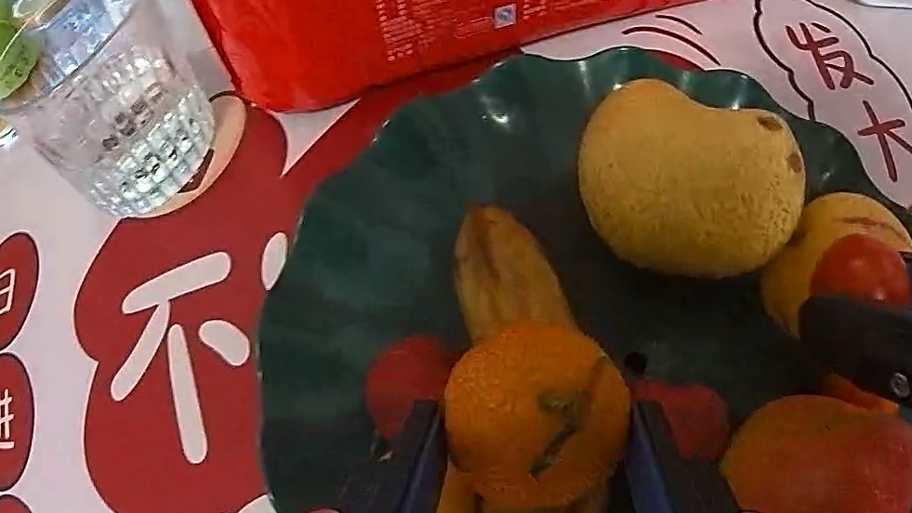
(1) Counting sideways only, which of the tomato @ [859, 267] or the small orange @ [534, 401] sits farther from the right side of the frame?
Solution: the small orange
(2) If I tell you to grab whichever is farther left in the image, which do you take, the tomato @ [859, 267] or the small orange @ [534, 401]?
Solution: the small orange
